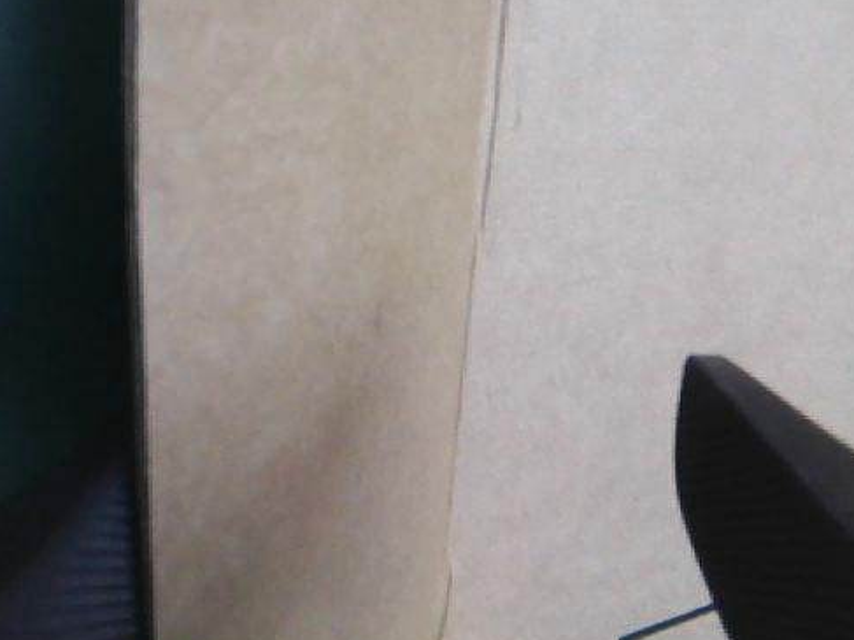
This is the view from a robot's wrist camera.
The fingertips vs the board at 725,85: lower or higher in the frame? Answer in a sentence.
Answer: In the frame, the fingertips appear lower than the board at 725,85.
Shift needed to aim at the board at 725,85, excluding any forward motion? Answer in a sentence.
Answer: Before approaching the board at 725,85, the arm must first move 6.9cm to the right and 2.3cm up.
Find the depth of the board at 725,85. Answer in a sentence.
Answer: By my estimate, the board at 725,85 is 21.0cm from the camera.
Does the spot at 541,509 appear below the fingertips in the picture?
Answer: Yes.
